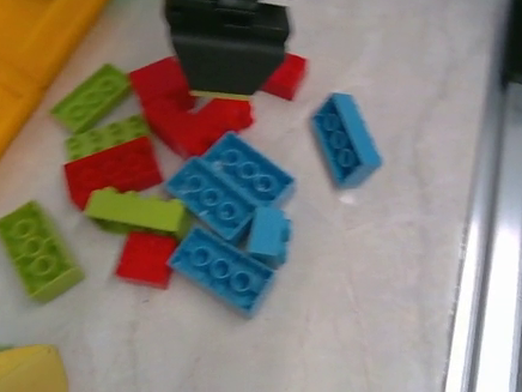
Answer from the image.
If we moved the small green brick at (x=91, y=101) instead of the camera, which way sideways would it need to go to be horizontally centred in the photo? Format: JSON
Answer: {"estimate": "right"}
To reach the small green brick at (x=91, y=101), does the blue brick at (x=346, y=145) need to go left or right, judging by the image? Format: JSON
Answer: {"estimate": "left"}
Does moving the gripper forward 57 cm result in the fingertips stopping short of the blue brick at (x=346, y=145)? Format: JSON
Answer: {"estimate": false}
